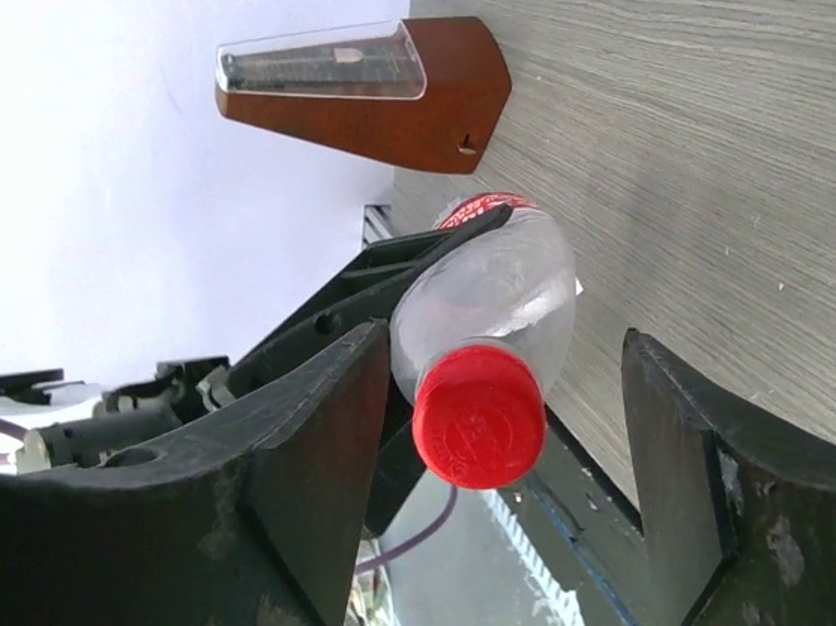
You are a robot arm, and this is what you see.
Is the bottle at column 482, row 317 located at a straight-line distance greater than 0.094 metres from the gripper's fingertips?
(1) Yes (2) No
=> (2) No
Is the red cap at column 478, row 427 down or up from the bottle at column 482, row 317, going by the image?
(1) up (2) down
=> (2) down
